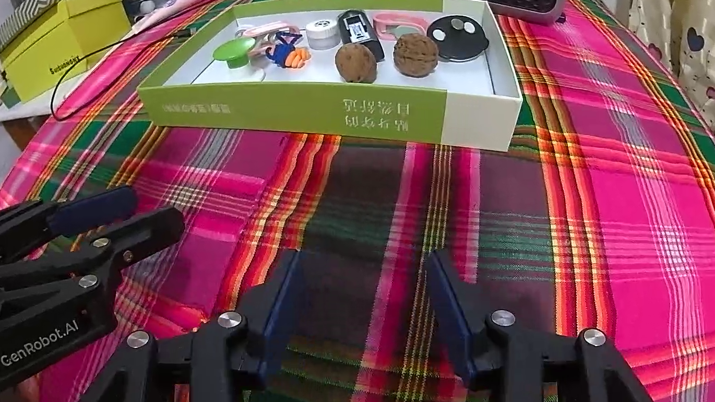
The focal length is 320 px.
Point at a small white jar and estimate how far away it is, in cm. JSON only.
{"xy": [322, 33], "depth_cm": 23.4}
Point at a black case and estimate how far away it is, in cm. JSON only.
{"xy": [360, 33], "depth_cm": 21.8}
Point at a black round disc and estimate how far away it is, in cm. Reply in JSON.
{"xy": [456, 38], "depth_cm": 21.5}
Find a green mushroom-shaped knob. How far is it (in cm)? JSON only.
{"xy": [235, 54], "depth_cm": 19.9}
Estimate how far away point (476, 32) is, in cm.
21.6
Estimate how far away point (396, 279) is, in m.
0.123
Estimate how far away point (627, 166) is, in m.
0.147
